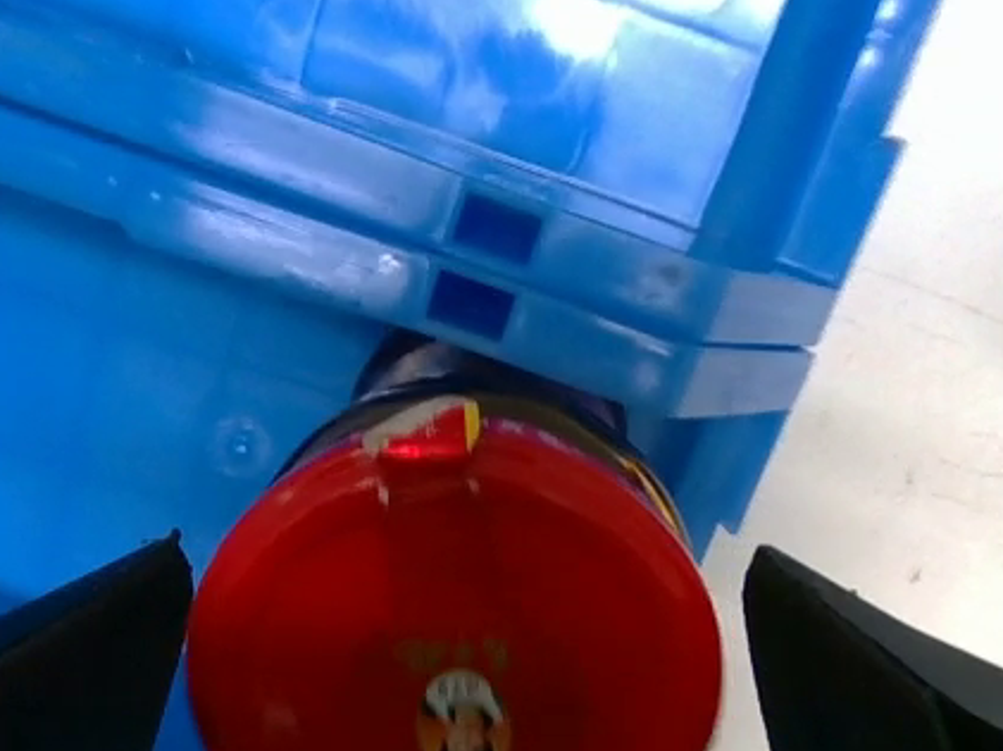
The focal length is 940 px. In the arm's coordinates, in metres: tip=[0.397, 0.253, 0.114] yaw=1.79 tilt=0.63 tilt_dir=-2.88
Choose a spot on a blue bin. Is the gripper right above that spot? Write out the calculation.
Blue bin: pixel (113, 156)
Where the gripper would land: (463, 566)
Error right in the image ≈ -0.045 m
Error up in the image ≈ 0.061 m
Image right, in the arm's axes = (cos(yaw), sin(yaw)) = (cos(1.79), sin(1.79)) = (-0.217, 0.976)
Image up, in the arm's axes = (-sin(yaw), cos(yaw)) = (-0.976, -0.217)
Move = error right × image right + error up × image up = -0.045 × (-0.217, 0.976) + 0.061 × (-0.976, -0.217) = (-0.050, -0.057) m
New position = tip + move = (0.397, 0.253) + (-0.050, -0.057) = (0.347, 0.196) m
Distance to move = √((-0.050)² + (-0.057)²) = 0.076 m
Lined up (within 0.02 m)? 0.076 ≥ 0.02, so no
